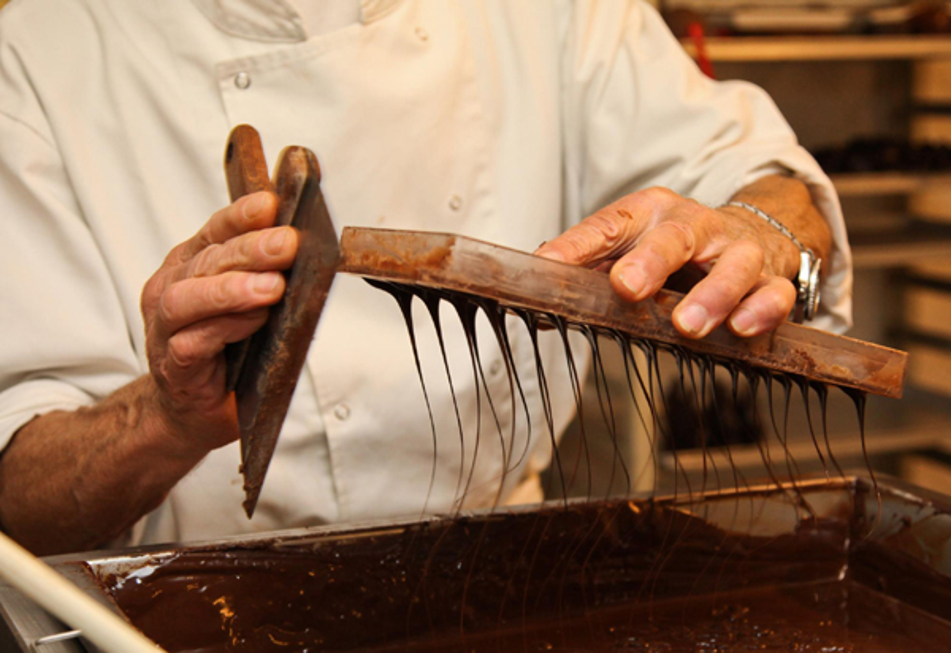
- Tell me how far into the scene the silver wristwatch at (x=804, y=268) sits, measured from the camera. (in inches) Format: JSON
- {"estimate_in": 27}
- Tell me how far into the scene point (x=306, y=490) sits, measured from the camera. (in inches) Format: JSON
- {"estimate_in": 29}
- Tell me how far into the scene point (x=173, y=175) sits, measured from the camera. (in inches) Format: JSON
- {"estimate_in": 29}
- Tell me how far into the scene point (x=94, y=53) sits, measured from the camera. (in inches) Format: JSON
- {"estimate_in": 28}
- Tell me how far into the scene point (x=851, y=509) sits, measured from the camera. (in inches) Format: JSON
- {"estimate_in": 27}
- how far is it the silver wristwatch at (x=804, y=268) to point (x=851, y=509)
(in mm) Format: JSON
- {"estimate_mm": 123}
